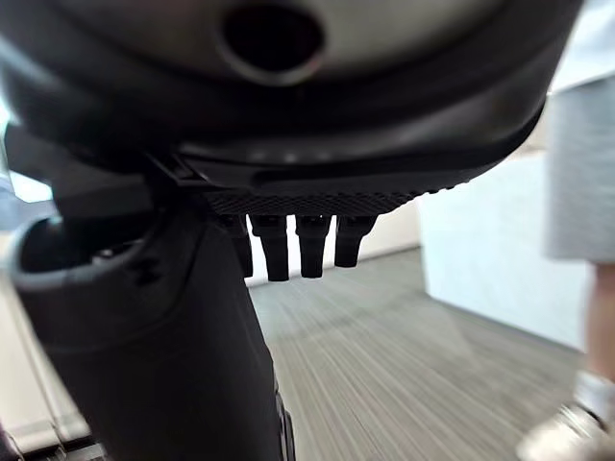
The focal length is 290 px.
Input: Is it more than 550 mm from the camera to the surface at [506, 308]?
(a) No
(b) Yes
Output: b
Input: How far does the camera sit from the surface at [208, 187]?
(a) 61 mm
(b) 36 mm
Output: a
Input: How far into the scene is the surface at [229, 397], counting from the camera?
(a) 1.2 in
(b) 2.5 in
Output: b
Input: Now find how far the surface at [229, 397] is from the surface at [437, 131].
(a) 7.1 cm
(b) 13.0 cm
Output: a
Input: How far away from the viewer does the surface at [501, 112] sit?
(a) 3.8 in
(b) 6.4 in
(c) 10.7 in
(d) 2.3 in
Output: d
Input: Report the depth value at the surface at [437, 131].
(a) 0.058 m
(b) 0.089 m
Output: a
